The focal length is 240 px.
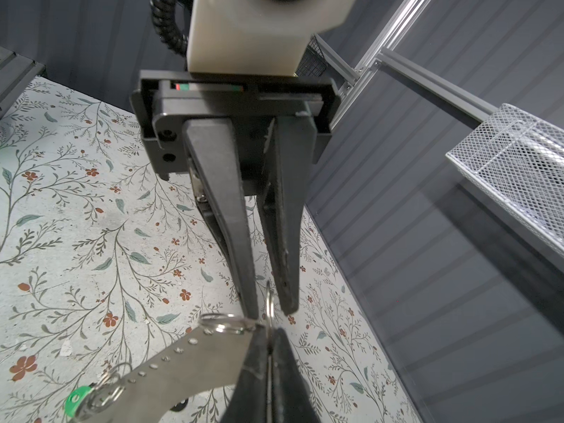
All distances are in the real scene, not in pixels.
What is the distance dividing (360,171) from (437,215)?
0.240 m

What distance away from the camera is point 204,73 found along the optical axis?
11.3cm

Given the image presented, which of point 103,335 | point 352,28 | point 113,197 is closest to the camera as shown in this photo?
point 103,335

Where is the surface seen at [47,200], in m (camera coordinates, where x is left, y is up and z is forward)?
(0.328, 0.014, 0.314)

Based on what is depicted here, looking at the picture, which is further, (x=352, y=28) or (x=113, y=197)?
(x=352, y=28)

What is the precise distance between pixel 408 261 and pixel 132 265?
0.573 m

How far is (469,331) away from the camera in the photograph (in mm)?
478

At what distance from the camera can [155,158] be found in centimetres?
12.9

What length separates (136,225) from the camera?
1.225ft

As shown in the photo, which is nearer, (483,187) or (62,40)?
(483,187)

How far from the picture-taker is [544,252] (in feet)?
1.393

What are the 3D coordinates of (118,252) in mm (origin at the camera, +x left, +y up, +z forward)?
(233, -55, 328)

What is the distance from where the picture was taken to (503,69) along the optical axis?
0.508 metres

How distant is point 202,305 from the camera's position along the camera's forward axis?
35.5 centimetres

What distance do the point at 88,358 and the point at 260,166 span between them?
0.886 feet

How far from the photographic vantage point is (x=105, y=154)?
43.1cm

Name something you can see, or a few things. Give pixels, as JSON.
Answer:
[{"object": "keyring", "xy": [107, 399]}]

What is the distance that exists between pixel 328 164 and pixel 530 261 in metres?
0.535
